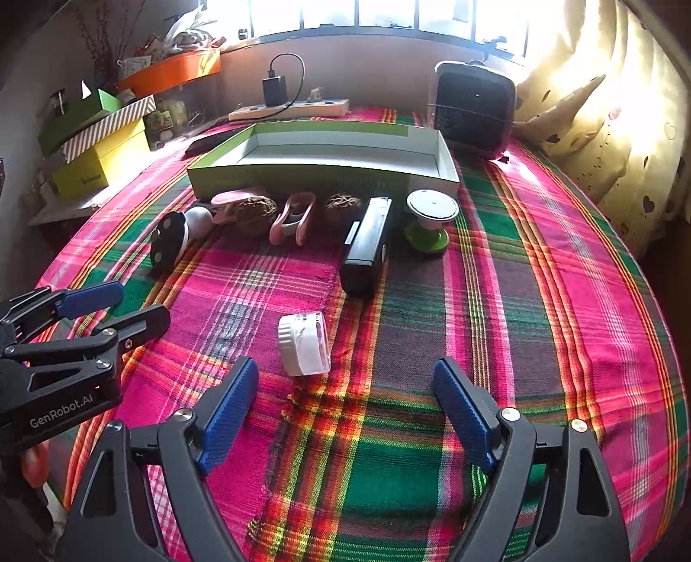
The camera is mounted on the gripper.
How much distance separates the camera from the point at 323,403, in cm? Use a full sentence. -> The range from the camera to the point at 323,403 is 10.9 centimeters.
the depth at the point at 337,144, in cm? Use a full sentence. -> The camera is separated from the point at 337,144 by 30.6 centimeters.
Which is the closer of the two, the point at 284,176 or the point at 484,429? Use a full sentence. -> Looking at the point at 284,176 and the point at 484,429, what sits nearer the lens is the point at 484,429.
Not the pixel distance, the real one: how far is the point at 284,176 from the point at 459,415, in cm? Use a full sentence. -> A string stretched from the point at 284,176 to the point at 459,415 would measure 19.7 centimeters.
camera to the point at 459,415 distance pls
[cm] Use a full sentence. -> Looking through the camera, the point at 459,415 is about 8.1 centimeters away.
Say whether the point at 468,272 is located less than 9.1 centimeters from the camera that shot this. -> no
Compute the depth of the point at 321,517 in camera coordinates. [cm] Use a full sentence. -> From where the picture was taken, the point at 321,517 is about 7.3 centimeters away.
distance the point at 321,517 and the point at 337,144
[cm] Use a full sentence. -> From the point at 321,517 to the point at 337,144 it is 35.2 centimeters.
